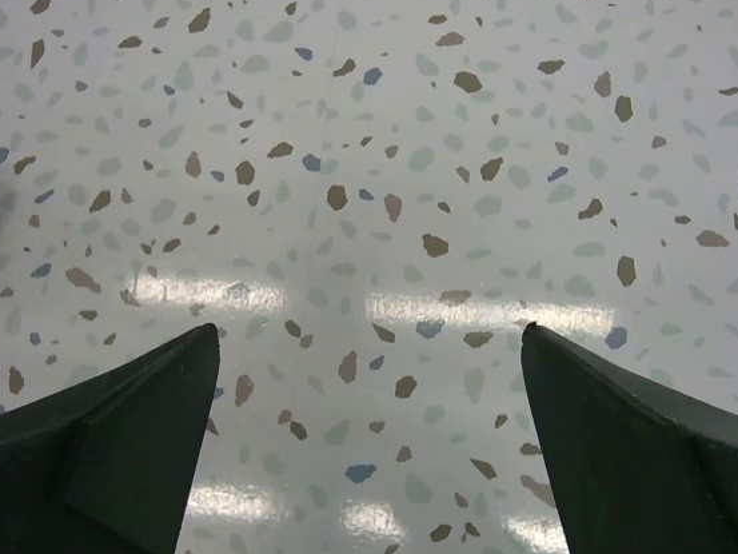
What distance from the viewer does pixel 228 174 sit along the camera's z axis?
1.261ft

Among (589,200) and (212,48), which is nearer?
(589,200)

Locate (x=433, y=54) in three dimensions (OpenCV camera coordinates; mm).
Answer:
(48, -167, 392)

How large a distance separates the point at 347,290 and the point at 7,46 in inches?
13.77

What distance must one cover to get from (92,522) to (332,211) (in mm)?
301

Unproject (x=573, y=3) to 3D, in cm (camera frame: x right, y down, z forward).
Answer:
(15.4, -20.7, 39.2)

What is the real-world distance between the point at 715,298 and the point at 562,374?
0.934ft

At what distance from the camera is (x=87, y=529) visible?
0.08 m

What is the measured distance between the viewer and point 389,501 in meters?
0.33

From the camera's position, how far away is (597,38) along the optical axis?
384mm

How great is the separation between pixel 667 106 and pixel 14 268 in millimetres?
487

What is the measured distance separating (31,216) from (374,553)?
34.1cm

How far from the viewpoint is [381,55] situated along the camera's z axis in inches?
15.57

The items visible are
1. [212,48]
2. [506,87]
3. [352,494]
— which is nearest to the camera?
[352,494]

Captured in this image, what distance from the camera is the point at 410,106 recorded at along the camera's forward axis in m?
0.38

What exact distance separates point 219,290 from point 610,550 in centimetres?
31.2

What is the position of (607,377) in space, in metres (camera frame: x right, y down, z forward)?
(0.047, 0.020, 0.103)

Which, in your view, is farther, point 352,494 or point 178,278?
point 178,278

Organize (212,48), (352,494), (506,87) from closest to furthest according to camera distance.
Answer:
(352,494)
(506,87)
(212,48)

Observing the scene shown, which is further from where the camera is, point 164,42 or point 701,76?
point 164,42

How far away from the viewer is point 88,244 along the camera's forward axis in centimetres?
38.2

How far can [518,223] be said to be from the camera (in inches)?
14.14

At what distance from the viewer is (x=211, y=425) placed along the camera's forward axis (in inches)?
13.66
